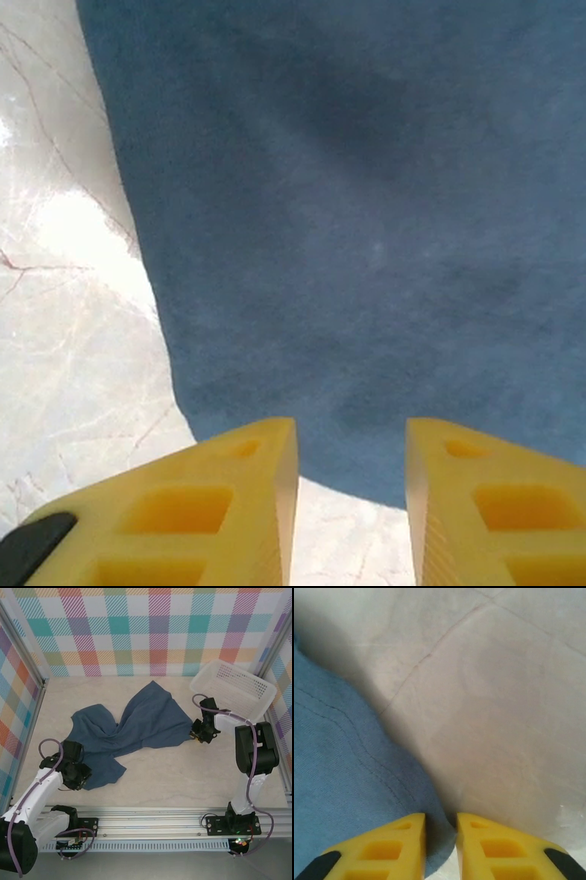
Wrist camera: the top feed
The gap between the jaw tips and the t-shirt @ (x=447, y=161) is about 0.060 m.
